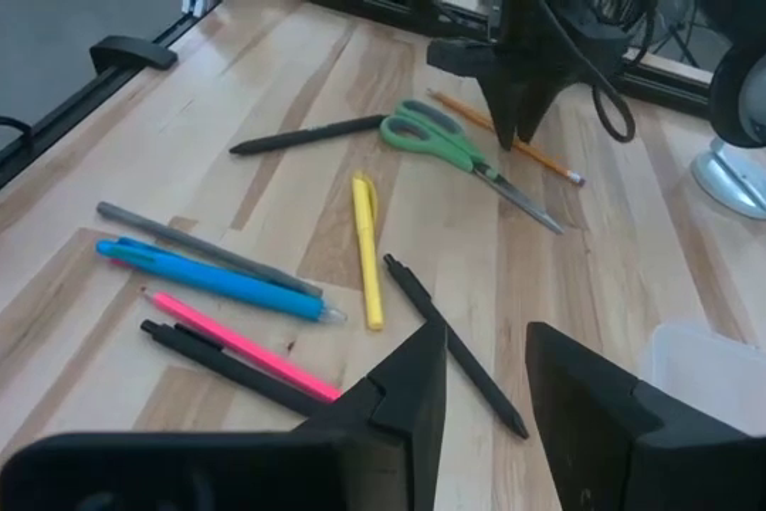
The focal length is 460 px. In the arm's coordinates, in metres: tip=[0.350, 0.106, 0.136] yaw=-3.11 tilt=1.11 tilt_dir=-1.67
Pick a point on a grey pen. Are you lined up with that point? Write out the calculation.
Grey pen: at (117, 213)
Going straight down, the gripper lands at: (382, 505)
Offset right in the image ~ -0.181 m
Offset up in the image ~ 0.152 m
Image right, in the arm's axes = (cos(yaw), sin(yaw)) = (cos(-3.11), sin(-3.11)) = (-1.000, -0.032)
Image up, in the arm's axes = (-sin(yaw), cos(yaw)) = (0.032, -1.000)
Move = offset right * image right + offset up * image up = -0.181 * (-1.000, -0.032) + 0.152 * (0.032, -1.000) = (0.186, -0.146) m
New position = tip + move = (0.350, 0.106) + (0.186, -0.146) = (0.536, -0.040) m
Length of the move = sqrt(0.186**2 + (-0.146)**2) = 0.236 m
Lined up (within 0.02 m)? 0.236 >= 0.02, so no
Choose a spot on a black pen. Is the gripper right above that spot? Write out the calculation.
Black pen: at (403, 276)
Going straight down, the gripper lands at: (382, 505)
Offset right in the image ~ 0.000 m
Offset up in the image ~ 0.137 m
Image right, in the arm's axes = (cos(yaw), sin(yaw)) = (cos(-3.11), sin(-3.11)) = (-1.000, -0.032)
Image up, in the arm's axes = (-sin(yaw), cos(yaw)) = (0.032, -1.000)
Move = offset right * image right + offset up * image up = 0.000 * (-1.000, -0.032) + 0.137 * (0.032, -1.000) = (0.004, -0.137) m
New position = tip + move = (0.350, 0.106) + (0.004, -0.137) = (0.354, -0.031) m
Length of the move = sqrt(0.004**2 + (-0.137)**2) = 0.137 m
Lined up (within 0.02 m)? 0.137 >= 0.02, so no
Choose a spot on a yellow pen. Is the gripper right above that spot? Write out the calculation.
Yellow pen: at (362, 185)
Going straight down, the gripper lands at: (382, 505)
Offset right in the image ~ -0.037 m
Offset up in the image ~ 0.216 m
Image right, in the arm's axes = (cos(yaw), sin(yaw)) = (cos(-3.11), sin(-3.11)) = (-1.000, -0.032)
Image up, in the arm's axes = (-sin(yaw), cos(yaw)) = (0.032, -1.000)
Move = offset right * image right + offset up * image up = -0.037 * (-1.000, -0.032) + 0.216 * (0.032, -1.000) = (0.044, -0.215) m
New position = tip + move = (0.350, 0.106) + (0.044, -0.215) = (0.394, -0.109) m
Length of the move = sqrt(0.044**2 + (-0.215)**2) = 0.219 m
Lined up (within 0.02 m)? 0.219 >= 0.02, so no
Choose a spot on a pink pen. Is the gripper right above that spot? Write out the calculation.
Pink pen: at (261, 356)
Going straight down, the gripper lands at: (382, 505)
Offset right in the image ~ -0.073 m
Offset up in the image ~ 0.067 m
Image right, in the arm's axes = (cos(yaw), sin(yaw)) = (cos(-3.11), sin(-3.11)) = (-1.000, -0.032)
Image up, in the arm's axes = (-sin(yaw), cos(yaw)) = (0.032, -1.000)
Move = offset right * image right + offset up * image up = -0.073 * (-1.000, -0.032) + 0.067 * (0.032, -1.000) = (0.075, -0.065) m
New position = tip + move = (0.350, 0.106) + (0.075, -0.065) = (0.425, 0.041) m
Length of the move = sqrt(0.075**2 + (-0.065)**2) = 0.099 m
Lined up (within 0.02 m)? 0.099 >= 0.02, so no
